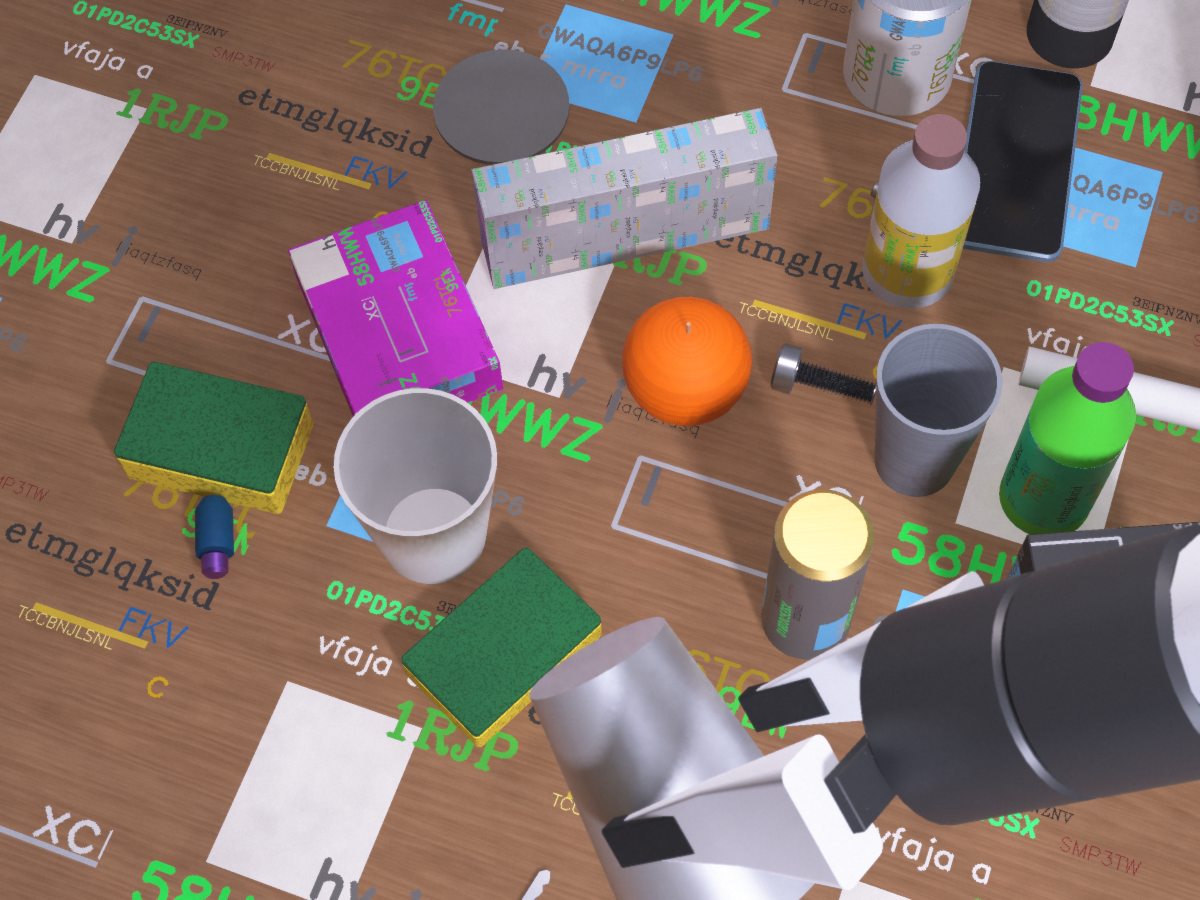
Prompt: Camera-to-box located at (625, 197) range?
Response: 46.8 inches.

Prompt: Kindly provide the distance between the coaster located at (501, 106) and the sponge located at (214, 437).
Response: 12.3 inches.

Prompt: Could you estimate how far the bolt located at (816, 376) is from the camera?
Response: 47.1 inches.

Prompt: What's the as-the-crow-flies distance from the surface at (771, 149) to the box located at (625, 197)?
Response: 3.7 inches.

